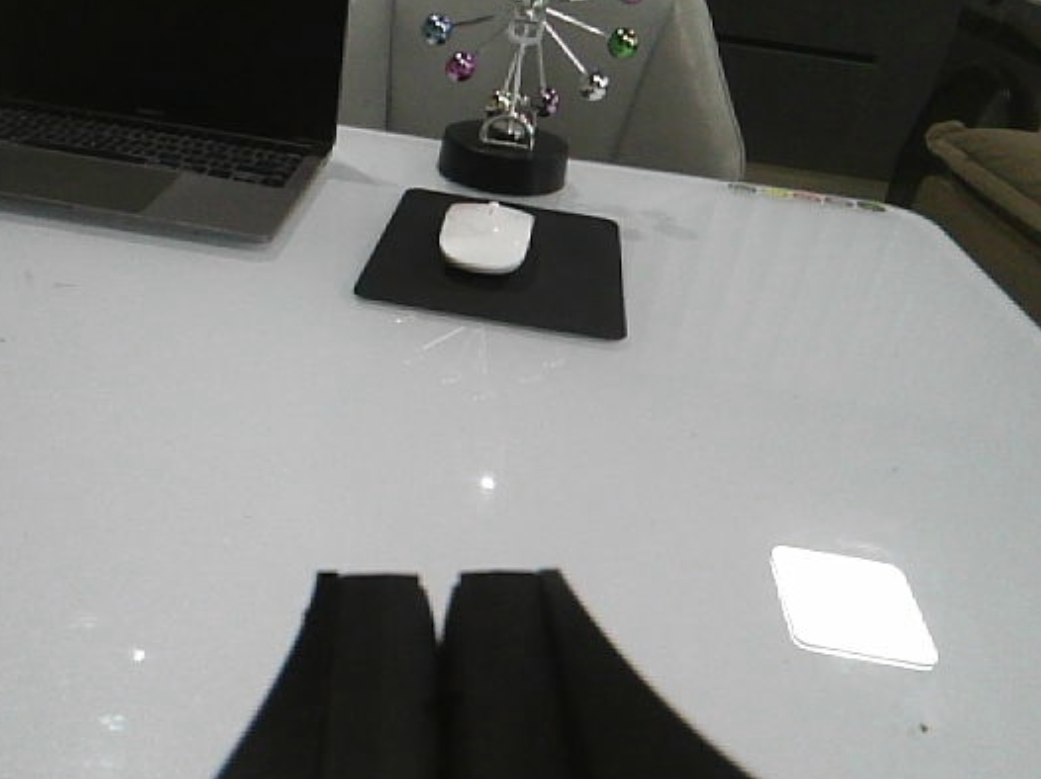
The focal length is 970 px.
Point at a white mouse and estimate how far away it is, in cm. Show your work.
Location: (483, 238)
Edges: (443, 228), (528, 246)
Apparent size = sqrt((528 - 443)**2 + (246 - 228)**2) = 87 px
Physical size ~ 5.6 cm
Distance = focal length * physical size / apparent size = 970 * 5.6 / 87 = 62.4 cm
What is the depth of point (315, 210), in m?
0.692
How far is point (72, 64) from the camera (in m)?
0.791
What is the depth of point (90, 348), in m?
0.489
